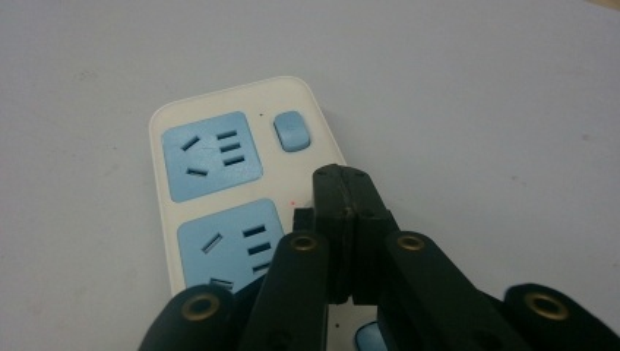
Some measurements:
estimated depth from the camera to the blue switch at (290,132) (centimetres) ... 12.7
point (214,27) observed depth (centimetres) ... 20.4
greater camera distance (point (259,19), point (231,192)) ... point (259,19)
